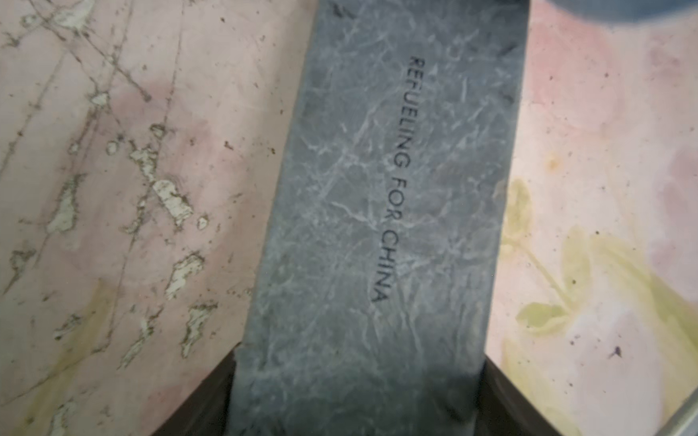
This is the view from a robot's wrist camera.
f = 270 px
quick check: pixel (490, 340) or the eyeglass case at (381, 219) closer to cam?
eyeglass case at (381, 219)

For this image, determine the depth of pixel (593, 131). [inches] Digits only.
5.1

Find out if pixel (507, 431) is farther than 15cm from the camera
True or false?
false

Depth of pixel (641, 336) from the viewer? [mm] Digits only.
133

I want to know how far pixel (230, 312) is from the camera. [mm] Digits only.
106

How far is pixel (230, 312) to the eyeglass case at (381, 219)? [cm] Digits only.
7.2

